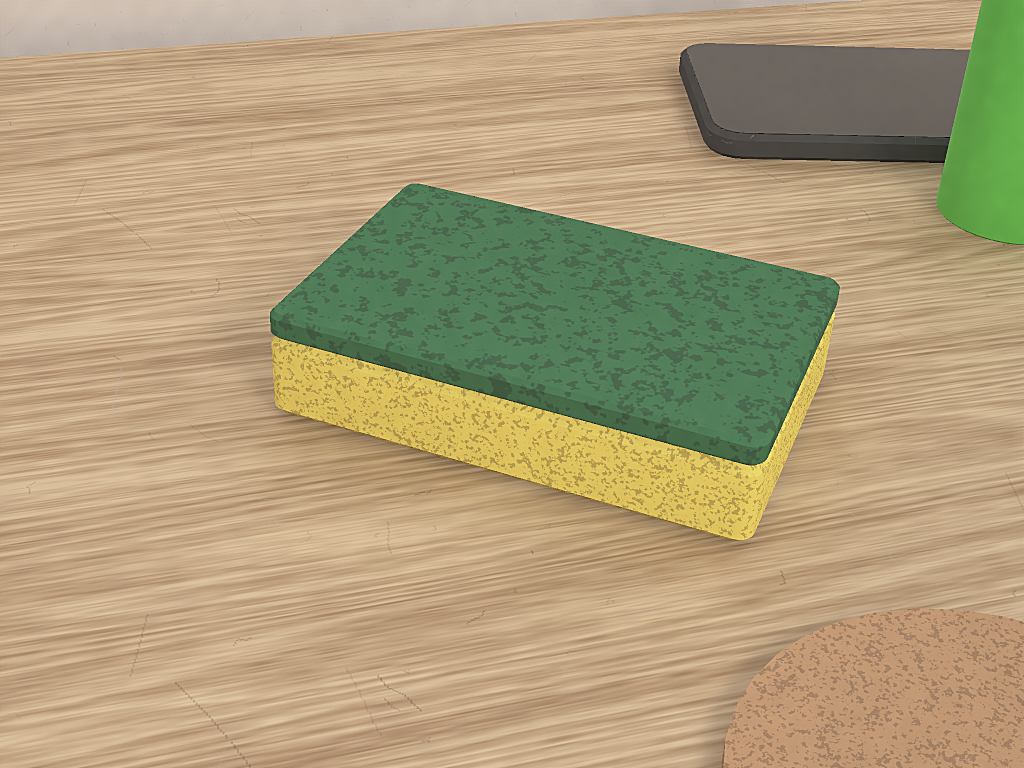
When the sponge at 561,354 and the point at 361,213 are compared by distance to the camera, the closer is the sponge at 561,354.
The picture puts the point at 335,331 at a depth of 30 cm.
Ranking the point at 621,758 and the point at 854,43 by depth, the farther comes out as the point at 854,43.
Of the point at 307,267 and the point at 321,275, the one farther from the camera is the point at 307,267.
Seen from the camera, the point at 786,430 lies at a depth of 30 cm.
